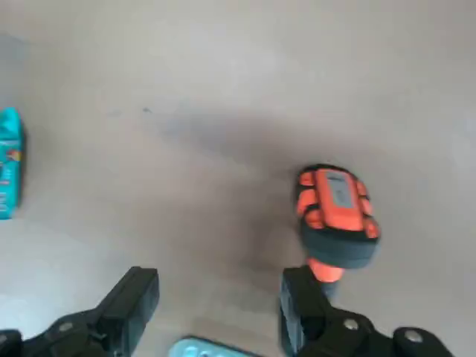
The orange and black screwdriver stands 3.7 in high.
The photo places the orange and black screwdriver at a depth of 9.4 in.
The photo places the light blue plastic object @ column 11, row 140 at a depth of 11.9 in.
